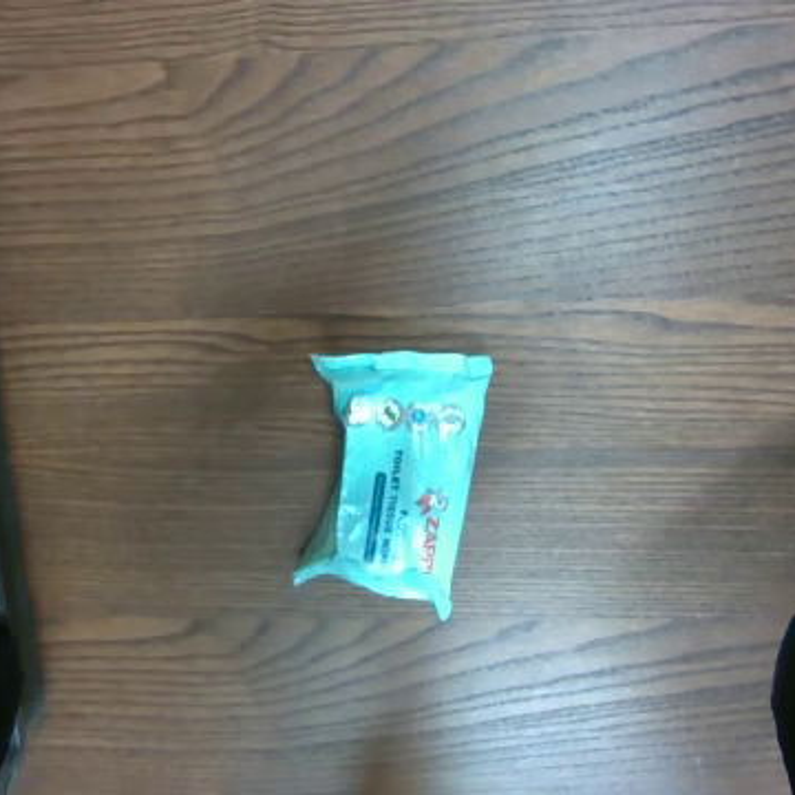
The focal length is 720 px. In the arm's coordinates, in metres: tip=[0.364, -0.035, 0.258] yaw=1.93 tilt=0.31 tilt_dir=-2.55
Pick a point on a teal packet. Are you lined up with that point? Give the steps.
Teal packet: pixel (409, 396)
Where the gripper would land: (423, 388)
Gap right in the picture ~ -0.007 m
Gap up in the picture ~ -0.004 m
Picture right, in the arm's axes = (cos(yaw), sin(yaw)) = (cos(1.93), sin(1.93)) = (-0.352, 0.936)
Picture up, in the arm's axes = (-sin(yaw), cos(yaw)) = (-0.936, -0.352)
Move = gap right * picture right + gap up * picture up = -0.007 * (-0.352, 0.936) + (-0.004) * (-0.936, -0.352) = (0.006, -0.005) m
New position = tip + move = (0.364, -0.035) + (0.006, -0.005) = (0.370, -0.040) m
Length of the move = sqrt(0.006**2 + (-0.005)**2) = 0.008 m
Lined up (within 0.02 m)? 0.008 < 0.02, so yes
